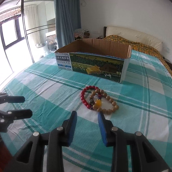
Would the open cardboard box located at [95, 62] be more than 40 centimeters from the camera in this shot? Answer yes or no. No.
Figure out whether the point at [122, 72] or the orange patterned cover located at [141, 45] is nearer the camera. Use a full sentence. In the depth comparison of the orange patterned cover located at [141, 45] and the point at [122, 72], the closer one is the point at [122, 72].
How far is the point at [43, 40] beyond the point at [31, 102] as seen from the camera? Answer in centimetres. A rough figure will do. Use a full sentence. In this image, the point at [43, 40] is behind the point at [31, 102] by roughly 218 centimeters.
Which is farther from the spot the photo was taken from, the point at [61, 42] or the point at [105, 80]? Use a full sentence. Of the two, the point at [61, 42] and the point at [105, 80], the farther is the point at [61, 42].
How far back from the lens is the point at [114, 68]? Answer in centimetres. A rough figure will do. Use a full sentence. Seen from the camera, the point at [114, 68] lies at a depth of 23 centimeters.
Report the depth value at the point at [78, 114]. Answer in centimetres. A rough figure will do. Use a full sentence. The distance between the lens and the point at [78, 114] is 18 centimeters.
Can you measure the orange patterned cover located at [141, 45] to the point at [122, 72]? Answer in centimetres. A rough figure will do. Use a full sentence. The real-world distance between the orange patterned cover located at [141, 45] and the point at [122, 72] is approximately 209 centimeters.
